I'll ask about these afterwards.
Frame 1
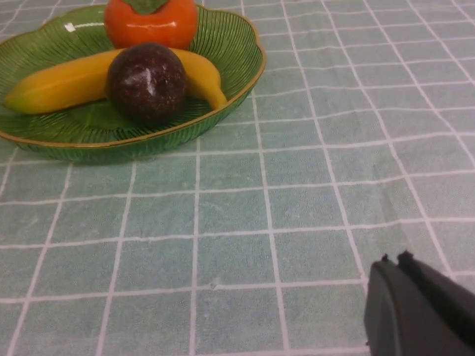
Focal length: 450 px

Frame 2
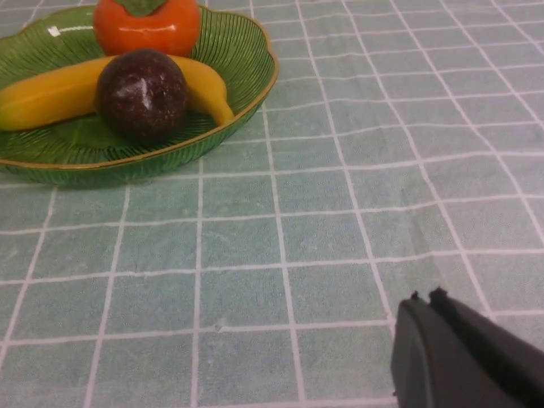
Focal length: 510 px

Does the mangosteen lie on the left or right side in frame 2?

left

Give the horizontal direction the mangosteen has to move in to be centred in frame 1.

right

